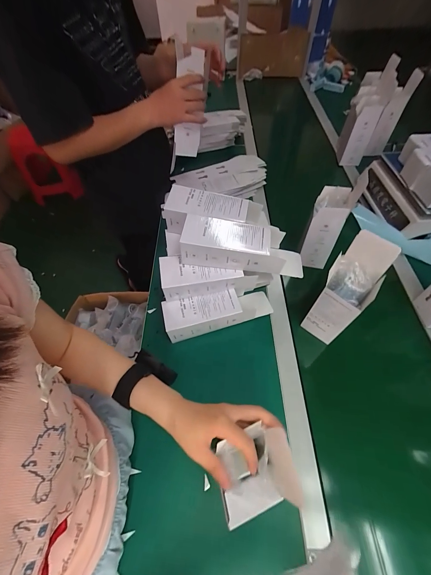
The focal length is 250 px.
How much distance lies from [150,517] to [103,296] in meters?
0.879

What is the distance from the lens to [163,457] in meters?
0.456

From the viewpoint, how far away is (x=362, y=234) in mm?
421

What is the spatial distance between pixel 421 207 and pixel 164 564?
0.893 meters

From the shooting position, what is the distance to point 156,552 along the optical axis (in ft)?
1.276

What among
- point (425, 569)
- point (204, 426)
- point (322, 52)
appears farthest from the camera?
point (322, 52)

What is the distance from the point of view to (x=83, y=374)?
1.126 feet

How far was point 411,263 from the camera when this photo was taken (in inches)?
26.22

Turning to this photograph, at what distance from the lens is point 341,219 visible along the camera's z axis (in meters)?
0.540

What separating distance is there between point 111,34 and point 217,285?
0.599 m

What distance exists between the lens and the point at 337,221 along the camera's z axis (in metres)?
0.547

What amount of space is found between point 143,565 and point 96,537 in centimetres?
15.1

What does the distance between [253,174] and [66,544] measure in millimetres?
886

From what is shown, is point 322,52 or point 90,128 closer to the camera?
point 90,128

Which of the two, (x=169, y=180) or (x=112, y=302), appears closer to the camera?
(x=169, y=180)

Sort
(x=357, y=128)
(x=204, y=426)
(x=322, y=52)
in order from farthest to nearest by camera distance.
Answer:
(x=322, y=52)
(x=357, y=128)
(x=204, y=426)

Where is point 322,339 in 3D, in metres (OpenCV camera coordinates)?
(0.239, 0.116, 0.567)

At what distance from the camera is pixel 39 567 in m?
0.180

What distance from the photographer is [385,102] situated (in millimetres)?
776

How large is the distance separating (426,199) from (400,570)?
88.9cm

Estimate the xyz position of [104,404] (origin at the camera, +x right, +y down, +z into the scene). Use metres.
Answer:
(-0.181, 0.192, 0.418)

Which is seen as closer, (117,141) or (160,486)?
(160,486)

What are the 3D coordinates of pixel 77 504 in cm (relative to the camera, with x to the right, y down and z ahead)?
(-14.5, 22.8, 26.8)
